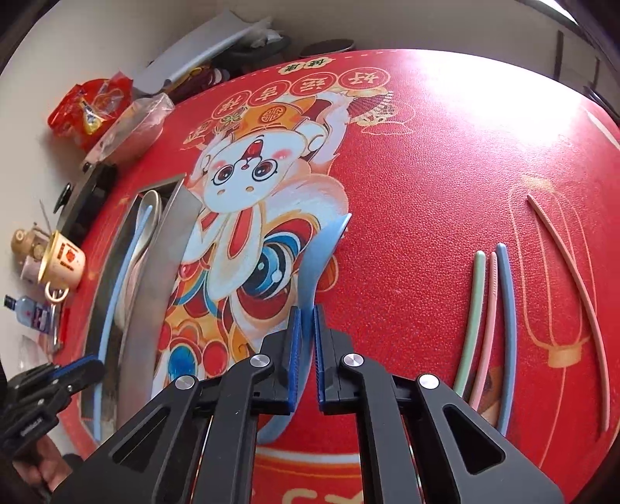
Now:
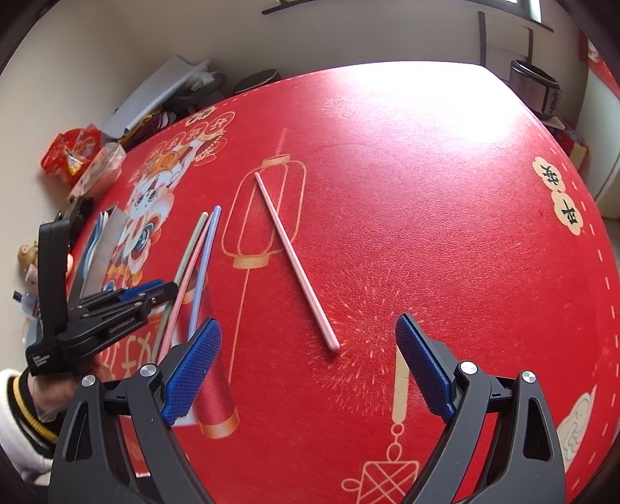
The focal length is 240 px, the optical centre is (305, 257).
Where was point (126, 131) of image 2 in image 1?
[167, 83]
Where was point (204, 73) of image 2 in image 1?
[267, 30]
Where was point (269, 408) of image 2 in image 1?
out of view
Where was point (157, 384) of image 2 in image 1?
on the gripper
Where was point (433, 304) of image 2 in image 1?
out of view
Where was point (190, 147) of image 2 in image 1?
[324, 101]
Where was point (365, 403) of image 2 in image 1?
out of view
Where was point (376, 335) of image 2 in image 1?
out of view
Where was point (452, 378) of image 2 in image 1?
on the gripper
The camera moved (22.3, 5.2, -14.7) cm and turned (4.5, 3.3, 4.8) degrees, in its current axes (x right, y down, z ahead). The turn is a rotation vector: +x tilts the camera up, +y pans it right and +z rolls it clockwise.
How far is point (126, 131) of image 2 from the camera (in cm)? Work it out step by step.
In image 1: (167, 83)
Lens distortion: too large to triangulate
Estimated depth ≈ 64.7 cm
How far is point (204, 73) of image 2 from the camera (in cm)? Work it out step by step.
In image 1: (267, 30)
Lens distortion: too large to triangulate
Estimated depth ≈ 79.7 cm
